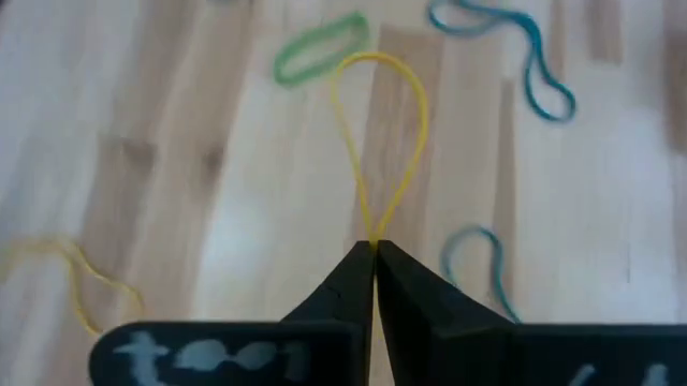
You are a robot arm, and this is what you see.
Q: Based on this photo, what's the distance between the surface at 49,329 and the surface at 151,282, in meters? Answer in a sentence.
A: The Euclidean distance from the surface at 49,329 to the surface at 151,282 measures 0.062m.
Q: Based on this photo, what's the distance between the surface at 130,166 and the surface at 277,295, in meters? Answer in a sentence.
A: The Euclidean distance from the surface at 130,166 to the surface at 277,295 measures 0.126m.
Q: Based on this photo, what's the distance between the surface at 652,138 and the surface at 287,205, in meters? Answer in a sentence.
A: The Euclidean distance from the surface at 652,138 to the surface at 287,205 measures 0.257m.
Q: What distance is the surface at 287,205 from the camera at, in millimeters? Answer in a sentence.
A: The depth of the surface at 287,205 is 221mm.
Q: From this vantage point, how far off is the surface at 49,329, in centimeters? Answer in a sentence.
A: The surface at 49,329 sits 20.1cm from the camera.
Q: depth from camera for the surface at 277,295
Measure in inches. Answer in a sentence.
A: Relative to the camera, the surface at 277,295 sits at a depth of 8.3in.
